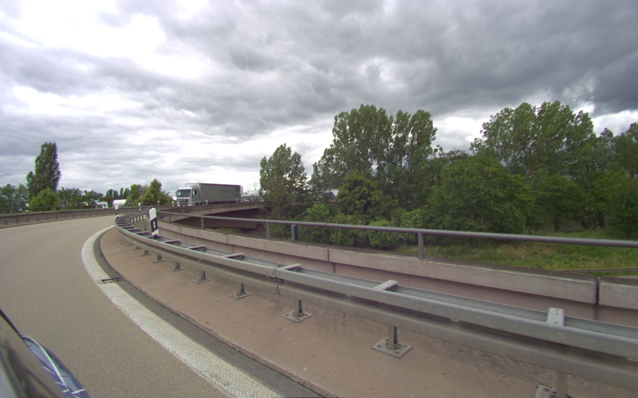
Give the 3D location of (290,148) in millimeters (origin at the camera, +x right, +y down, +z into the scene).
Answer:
(-4761, -9774, 67367)

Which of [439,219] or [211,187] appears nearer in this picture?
[439,219]

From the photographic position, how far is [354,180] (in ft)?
167

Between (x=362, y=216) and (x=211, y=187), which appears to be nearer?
(x=362, y=216)

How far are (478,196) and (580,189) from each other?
22562 millimetres

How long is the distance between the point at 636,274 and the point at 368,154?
38.0 m

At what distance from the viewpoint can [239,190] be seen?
62577 mm

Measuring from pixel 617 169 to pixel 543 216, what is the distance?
17702 millimetres

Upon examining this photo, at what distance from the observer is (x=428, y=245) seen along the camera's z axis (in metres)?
47.9

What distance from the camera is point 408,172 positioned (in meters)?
58.5

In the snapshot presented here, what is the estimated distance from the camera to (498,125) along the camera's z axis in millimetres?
60440

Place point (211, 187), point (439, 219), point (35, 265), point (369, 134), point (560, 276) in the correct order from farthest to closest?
point (369, 134), point (211, 187), point (439, 219), point (560, 276), point (35, 265)

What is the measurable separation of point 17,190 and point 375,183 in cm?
7983

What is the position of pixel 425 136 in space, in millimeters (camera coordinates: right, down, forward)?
(18865, -10137, 56036)

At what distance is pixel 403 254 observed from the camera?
43112 millimetres

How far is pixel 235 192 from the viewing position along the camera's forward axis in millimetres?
61106

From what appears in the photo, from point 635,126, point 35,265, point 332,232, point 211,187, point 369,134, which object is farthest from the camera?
point 635,126

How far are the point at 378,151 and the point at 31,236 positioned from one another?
50.3 m

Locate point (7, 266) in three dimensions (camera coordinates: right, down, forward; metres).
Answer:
(-7.36, 1.60, 7.95)

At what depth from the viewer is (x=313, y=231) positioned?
46.5 meters

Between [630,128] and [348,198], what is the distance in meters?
57.4

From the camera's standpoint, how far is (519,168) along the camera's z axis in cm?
5864

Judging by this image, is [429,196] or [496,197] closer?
[496,197]
